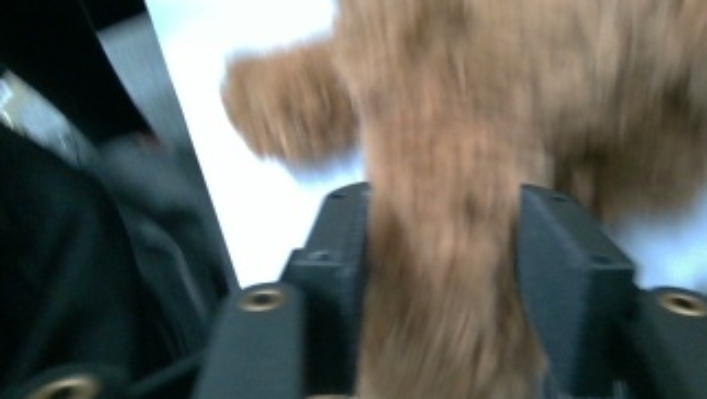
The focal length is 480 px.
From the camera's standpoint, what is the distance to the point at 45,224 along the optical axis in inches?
11.62

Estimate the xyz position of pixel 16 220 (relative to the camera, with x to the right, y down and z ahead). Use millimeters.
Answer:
(-196, 12, 297)

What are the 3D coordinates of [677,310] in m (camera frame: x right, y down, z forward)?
(0.046, 0.016, 0.063)

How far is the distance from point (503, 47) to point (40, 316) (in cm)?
27.9

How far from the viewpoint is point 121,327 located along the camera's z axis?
0.939 ft

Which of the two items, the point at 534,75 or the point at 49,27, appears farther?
the point at 49,27

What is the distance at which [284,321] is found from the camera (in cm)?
6.5

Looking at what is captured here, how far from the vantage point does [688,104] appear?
99 mm

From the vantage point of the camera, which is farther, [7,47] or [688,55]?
[7,47]

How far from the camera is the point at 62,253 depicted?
0.285 meters

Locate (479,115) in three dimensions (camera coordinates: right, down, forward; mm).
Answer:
(30, -20, 111)

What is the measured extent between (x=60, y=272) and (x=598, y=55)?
0.291 meters

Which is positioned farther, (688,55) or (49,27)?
(49,27)

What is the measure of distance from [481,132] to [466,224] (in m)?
0.024

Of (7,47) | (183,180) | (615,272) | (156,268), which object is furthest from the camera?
(7,47)

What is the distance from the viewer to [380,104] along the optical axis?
121mm

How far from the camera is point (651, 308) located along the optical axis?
0.064 metres

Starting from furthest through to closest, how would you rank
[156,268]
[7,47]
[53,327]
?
[7,47], [156,268], [53,327]

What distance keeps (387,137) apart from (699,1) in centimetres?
7.0

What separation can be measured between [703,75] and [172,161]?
14.42 inches

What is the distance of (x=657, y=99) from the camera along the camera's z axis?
99 millimetres

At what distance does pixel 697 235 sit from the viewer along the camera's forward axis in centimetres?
15.5

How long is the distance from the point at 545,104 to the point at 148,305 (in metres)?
0.274
